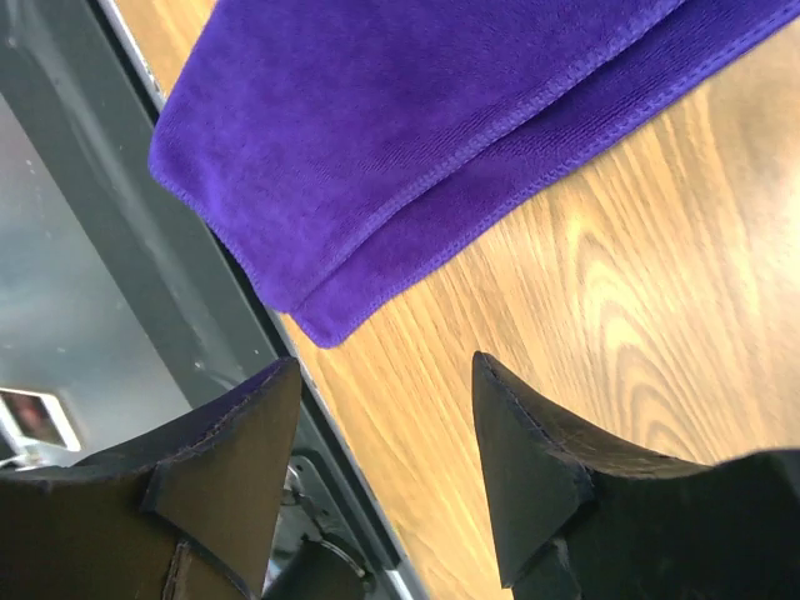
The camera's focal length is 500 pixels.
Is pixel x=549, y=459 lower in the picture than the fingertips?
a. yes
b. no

a. yes

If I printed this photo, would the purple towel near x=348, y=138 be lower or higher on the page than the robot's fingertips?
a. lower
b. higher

b. higher

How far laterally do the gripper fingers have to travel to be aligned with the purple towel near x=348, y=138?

Left: 1.8 cm

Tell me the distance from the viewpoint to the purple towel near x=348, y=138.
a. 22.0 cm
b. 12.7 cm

a. 22.0 cm

